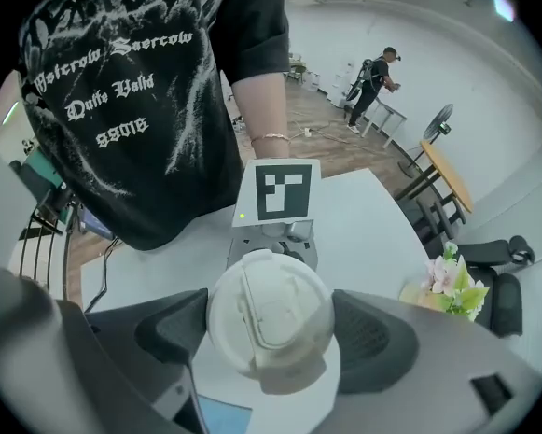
How far into the scene is pixel [246, 321], counting from the camera (meters)?
0.072 metres
Please tell me the depth of pixel [373, 233] as seen from the camera. Report lengths in meters.
0.347 metres
I want to know how far pixel [328, 194] is from the camera. Report lengths in meters.
0.392 metres
Find the distance between pixel [255, 296] and pixel [373, 233]. Report lengths in meters.
0.401 metres
